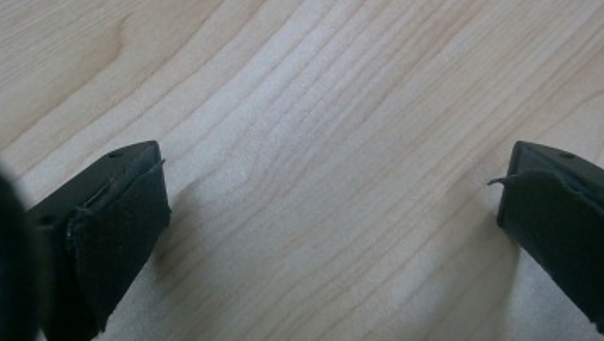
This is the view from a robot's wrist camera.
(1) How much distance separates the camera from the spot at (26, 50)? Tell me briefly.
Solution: Seen from the camera, the spot at (26, 50) lies at a depth of 4.8 in.
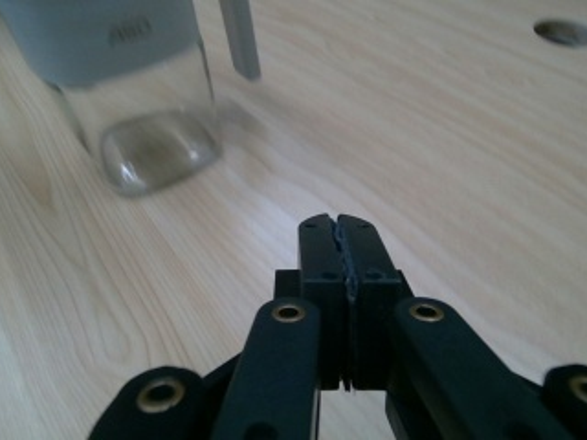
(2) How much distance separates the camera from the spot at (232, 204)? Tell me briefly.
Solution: Seen from the camera, the spot at (232, 204) lies at a depth of 8.5 in.
